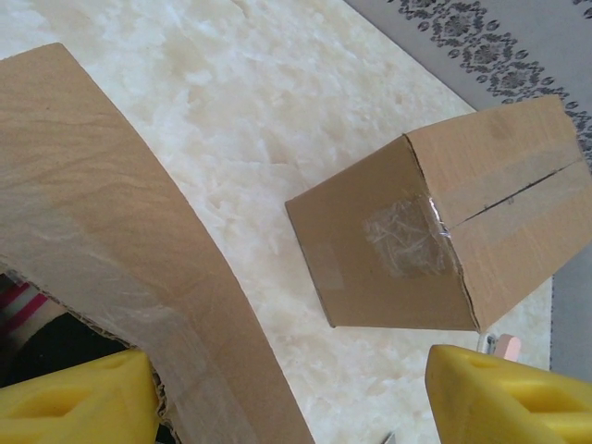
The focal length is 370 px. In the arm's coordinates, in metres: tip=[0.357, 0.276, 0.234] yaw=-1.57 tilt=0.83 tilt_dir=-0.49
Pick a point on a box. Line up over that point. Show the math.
Box: pixel (440, 230)
Going straight down, the gripper lands at: (164, 335)
Offset right in the image ≈ 0.133 m
Offset up in the image ≈ 0.065 m
Image right, in the arm's axes = (cos(yaw), sin(yaw)) = (cos(-1.57), sin(-1.57)) = (0.001, -1.000)
Image up, in the arm's axes = (-sin(yaw), cos(yaw)) = (1.000, 0.001)
Move = offset right × image right + offset up × image up = 0.133 × (0.001, -1.000) + 0.065 × (1.000, 0.001) = (0.065, -0.133) m
New position = tip + move = (0.357, 0.276) + (0.065, -0.133) = (0.422, 0.143) m
Length of the move = √(0.065² + (-0.133)²) = 0.148 m
Lined up before the move (within 0.02 m)? 0.148 ≥ 0.02, so no
